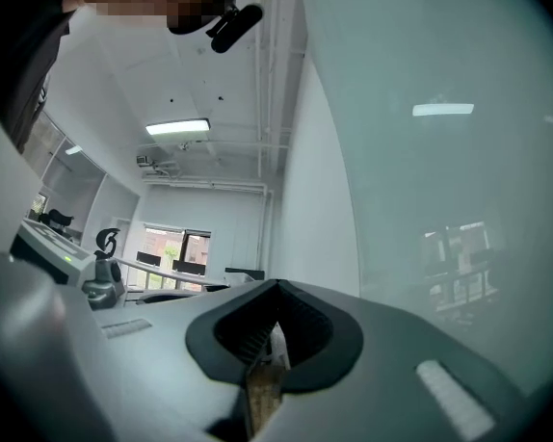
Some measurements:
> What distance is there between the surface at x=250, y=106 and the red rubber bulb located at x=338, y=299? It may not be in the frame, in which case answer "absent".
absent
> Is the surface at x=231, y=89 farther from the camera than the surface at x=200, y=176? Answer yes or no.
no
